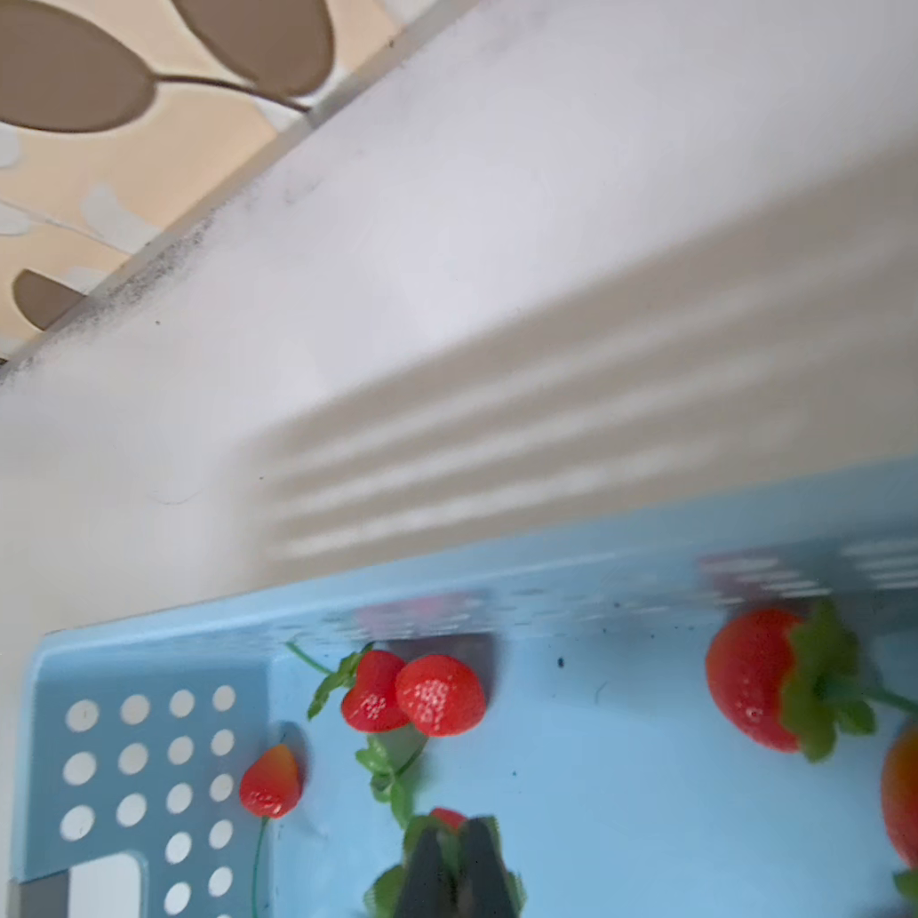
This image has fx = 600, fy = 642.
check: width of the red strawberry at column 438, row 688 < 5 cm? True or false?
True.
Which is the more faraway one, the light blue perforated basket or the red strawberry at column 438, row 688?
the red strawberry
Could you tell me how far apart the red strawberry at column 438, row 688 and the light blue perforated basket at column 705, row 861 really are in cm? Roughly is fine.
Close to 7 cm.
